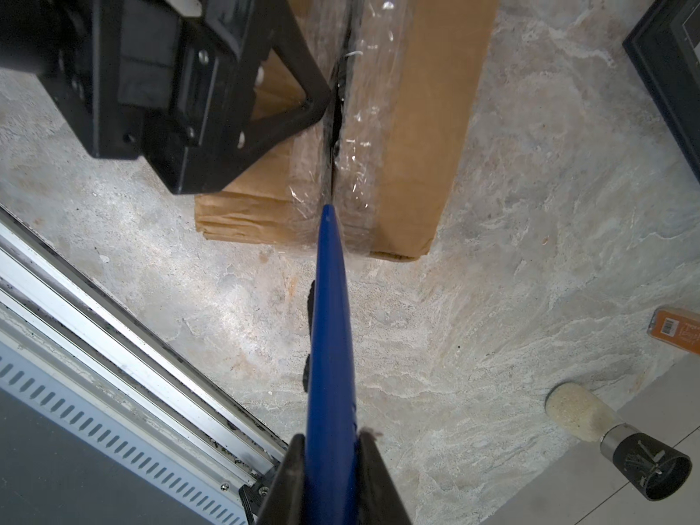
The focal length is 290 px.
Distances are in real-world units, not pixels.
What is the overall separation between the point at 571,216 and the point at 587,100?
0.118 meters

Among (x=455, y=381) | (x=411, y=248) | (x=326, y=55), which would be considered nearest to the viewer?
(x=326, y=55)

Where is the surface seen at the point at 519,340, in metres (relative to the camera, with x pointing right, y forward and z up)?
(0.229, 0.416, -0.102)

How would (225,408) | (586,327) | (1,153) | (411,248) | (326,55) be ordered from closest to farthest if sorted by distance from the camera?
(326,55) < (411,248) < (1,153) < (225,408) < (586,327)

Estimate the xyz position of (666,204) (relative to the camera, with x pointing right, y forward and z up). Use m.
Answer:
(0.404, 0.424, 0.068)

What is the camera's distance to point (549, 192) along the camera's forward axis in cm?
37.4

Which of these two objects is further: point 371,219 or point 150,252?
point 150,252

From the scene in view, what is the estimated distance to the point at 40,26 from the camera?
0.081 metres

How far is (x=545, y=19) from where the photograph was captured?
0.326 meters

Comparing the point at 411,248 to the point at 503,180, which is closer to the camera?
the point at 411,248

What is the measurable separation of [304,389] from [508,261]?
0.948ft

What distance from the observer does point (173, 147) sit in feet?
0.315

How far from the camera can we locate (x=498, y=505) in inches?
19.35

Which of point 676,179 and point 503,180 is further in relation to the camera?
point 676,179

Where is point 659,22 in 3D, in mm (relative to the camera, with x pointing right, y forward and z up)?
(303, 340, 221)

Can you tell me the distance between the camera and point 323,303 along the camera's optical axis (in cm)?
9.4

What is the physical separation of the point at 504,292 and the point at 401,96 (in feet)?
1.043

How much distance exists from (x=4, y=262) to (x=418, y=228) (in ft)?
1.163

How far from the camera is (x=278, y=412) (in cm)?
34.5

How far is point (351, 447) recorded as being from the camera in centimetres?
7.0

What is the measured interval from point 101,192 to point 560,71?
18.42 inches

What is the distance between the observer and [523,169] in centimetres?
35.8

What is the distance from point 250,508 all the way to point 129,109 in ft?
1.380
